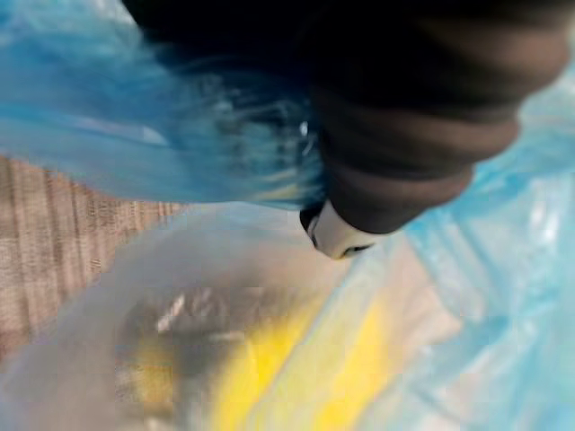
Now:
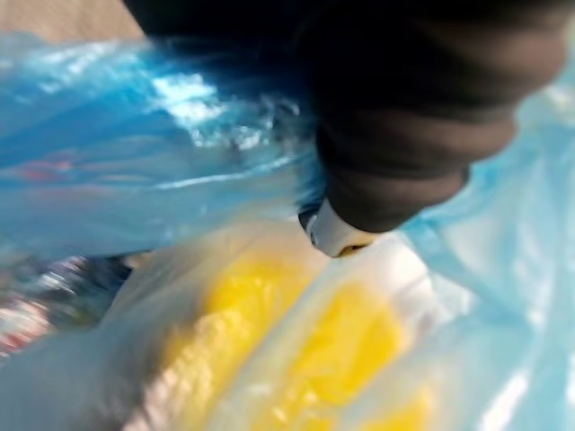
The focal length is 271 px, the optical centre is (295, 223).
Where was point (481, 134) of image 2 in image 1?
on the gripper
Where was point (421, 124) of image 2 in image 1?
on the gripper
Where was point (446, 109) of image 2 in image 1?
on the gripper
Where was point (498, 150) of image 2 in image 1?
on the gripper
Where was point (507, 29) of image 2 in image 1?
on the gripper
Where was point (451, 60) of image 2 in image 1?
on the gripper
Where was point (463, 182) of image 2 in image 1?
on the gripper
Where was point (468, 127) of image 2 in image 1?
on the gripper
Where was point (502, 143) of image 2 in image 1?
on the gripper
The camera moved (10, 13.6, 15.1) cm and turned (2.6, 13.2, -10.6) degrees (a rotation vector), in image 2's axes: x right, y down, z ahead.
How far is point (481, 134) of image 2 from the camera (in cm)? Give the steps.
Match in image 1: it moves with the camera, so can't triangulate
Depth by eye ≈ 6.7 cm
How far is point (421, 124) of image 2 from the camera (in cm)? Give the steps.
Match in image 1: it moves with the camera, so can't triangulate
Depth by eye ≈ 7.1 cm
